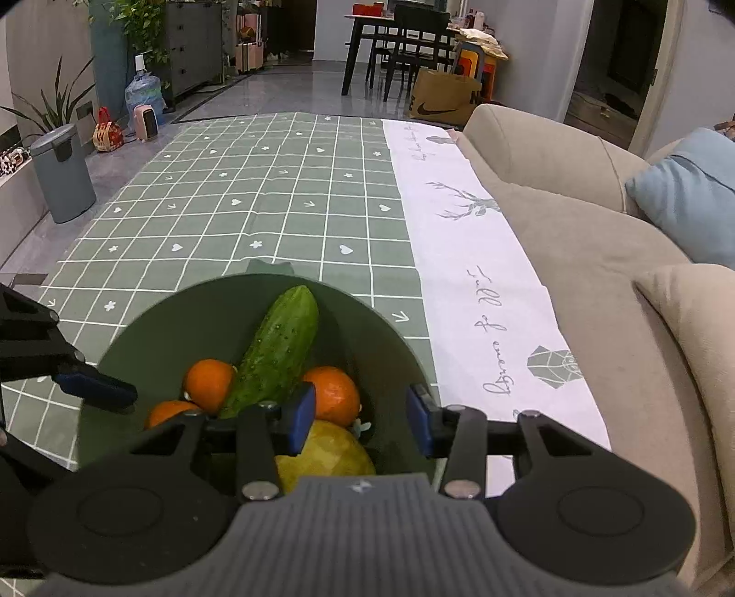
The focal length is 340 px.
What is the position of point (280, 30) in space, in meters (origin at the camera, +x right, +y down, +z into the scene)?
(-1.196, -4.076, 3.678)

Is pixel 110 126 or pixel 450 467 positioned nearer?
pixel 450 467

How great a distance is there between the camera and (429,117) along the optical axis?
6.720 ft

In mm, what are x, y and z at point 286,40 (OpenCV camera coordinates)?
(-1136, -3992, 3861)

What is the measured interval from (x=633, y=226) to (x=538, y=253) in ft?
1.11

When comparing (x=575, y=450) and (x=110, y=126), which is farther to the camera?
(x=110, y=126)

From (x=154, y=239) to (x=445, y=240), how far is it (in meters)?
0.36

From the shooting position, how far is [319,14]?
10.497ft

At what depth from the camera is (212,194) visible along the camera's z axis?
43.2 cm

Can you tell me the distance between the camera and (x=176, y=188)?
17.41 inches

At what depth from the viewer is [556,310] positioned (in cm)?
33.8

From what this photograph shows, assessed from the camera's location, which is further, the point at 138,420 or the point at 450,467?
the point at 138,420

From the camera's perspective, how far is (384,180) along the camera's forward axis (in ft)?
1.61

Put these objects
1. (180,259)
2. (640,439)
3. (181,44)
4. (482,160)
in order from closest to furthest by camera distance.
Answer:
(640,439), (180,259), (482,160), (181,44)

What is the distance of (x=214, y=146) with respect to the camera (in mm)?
557

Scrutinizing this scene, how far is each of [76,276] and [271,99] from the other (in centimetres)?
263.6

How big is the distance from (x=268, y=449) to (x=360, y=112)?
2.51 meters

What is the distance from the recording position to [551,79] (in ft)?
5.12

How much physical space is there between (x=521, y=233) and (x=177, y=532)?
492mm

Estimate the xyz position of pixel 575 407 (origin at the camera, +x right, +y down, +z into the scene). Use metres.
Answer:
(0.189, 0.087, 0.255)

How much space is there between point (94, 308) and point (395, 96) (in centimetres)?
289.4

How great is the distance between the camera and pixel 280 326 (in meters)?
0.20

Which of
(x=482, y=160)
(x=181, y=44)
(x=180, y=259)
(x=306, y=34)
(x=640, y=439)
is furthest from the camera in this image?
(x=306, y=34)
